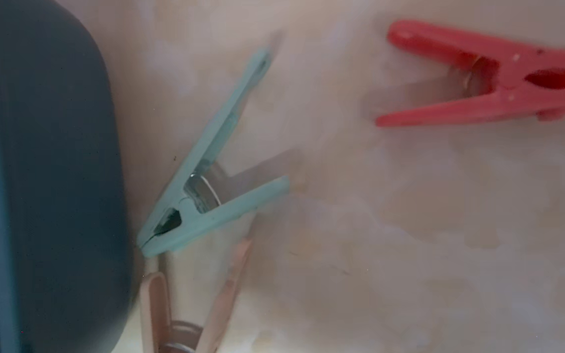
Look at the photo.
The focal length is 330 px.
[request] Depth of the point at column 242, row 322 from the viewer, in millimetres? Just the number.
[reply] 123
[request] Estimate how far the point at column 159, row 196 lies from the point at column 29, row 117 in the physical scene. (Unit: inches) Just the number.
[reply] 2.3
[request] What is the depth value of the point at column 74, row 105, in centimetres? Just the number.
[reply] 10.2
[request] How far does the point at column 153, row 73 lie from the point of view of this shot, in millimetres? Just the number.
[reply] 132
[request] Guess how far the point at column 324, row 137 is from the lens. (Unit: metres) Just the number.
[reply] 0.122
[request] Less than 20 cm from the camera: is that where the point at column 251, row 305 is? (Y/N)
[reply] Y.
